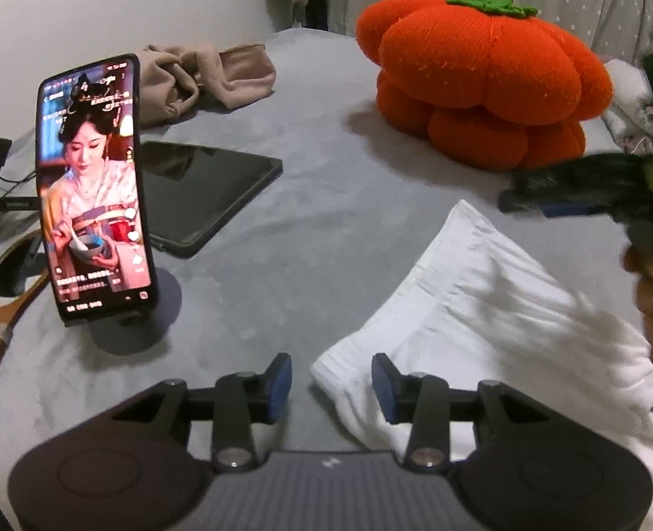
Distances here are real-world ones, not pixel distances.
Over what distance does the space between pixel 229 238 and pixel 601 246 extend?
431 millimetres

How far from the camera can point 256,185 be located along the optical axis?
334 millimetres

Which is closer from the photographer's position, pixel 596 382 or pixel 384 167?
pixel 596 382

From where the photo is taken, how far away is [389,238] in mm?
291

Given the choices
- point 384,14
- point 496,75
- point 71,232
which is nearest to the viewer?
point 71,232

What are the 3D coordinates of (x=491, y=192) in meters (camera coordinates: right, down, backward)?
(0.200, -0.091, -0.363)

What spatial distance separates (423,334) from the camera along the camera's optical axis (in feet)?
0.720

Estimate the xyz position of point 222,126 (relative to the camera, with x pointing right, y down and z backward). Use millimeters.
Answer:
(-160, -215, -465)

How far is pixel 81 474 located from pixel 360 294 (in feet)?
0.712

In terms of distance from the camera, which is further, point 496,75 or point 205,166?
point 205,166

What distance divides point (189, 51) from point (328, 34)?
3.668ft

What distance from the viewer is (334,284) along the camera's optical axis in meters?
0.251

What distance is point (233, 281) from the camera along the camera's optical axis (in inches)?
9.90

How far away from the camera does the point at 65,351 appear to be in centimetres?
19.9

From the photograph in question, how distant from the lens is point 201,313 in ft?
0.753

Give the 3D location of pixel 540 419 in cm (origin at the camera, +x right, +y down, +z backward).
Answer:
(5.5, 3.9, -6.6)

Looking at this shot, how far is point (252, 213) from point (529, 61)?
33.3cm

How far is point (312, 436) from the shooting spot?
0.560ft

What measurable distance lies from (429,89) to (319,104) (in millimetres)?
268

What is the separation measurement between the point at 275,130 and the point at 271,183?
0.149 meters

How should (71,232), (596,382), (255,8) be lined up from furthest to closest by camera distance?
(255,8) → (596,382) → (71,232)

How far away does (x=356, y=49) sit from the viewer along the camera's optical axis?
100.6 centimetres

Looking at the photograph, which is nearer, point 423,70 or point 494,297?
point 494,297
